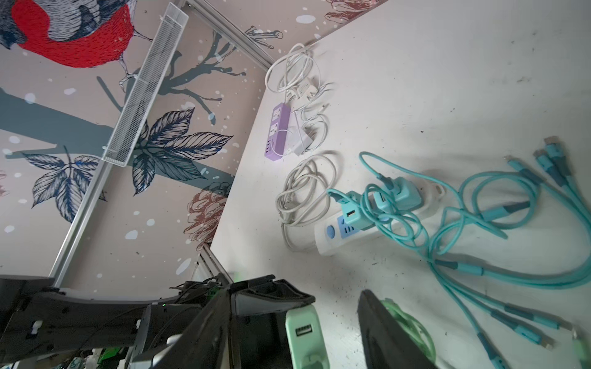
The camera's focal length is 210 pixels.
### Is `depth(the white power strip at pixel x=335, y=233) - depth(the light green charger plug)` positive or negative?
positive

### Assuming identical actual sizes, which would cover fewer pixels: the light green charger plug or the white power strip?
the white power strip

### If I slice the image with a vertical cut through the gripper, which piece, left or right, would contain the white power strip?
right

